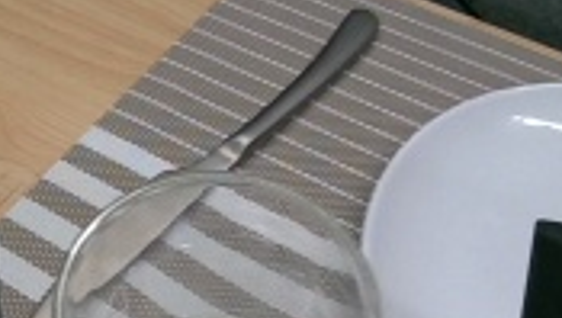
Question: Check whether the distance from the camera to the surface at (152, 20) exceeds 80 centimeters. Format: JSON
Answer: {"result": false}

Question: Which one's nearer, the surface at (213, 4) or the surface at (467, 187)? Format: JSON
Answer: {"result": "surface at (467, 187)"}

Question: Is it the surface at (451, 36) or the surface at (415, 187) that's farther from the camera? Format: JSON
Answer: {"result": "surface at (451, 36)"}

